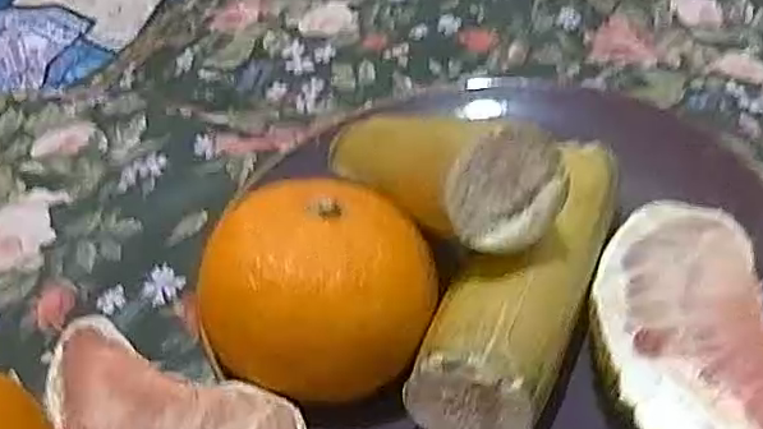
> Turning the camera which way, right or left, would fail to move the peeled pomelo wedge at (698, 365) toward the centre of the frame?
Left
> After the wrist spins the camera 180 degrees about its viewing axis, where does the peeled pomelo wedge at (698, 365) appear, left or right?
Left
